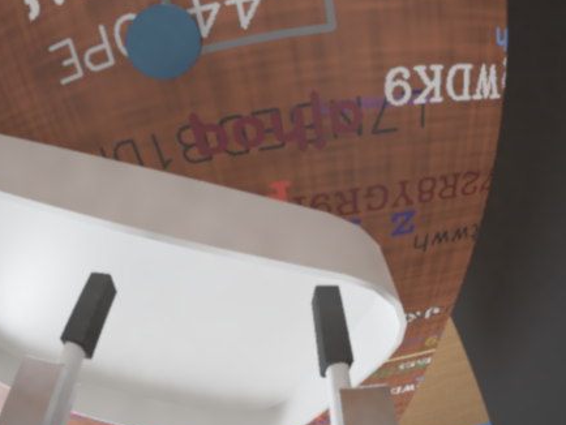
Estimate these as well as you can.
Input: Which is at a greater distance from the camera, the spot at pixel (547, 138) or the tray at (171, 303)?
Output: spot at pixel (547, 138)
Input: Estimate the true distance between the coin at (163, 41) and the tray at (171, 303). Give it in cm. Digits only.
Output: 12.8
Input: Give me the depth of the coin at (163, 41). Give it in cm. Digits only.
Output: 9.1
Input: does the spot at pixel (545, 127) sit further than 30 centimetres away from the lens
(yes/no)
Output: yes
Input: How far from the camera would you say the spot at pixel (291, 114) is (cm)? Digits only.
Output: 11.2
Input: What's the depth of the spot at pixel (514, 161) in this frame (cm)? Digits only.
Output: 47.1
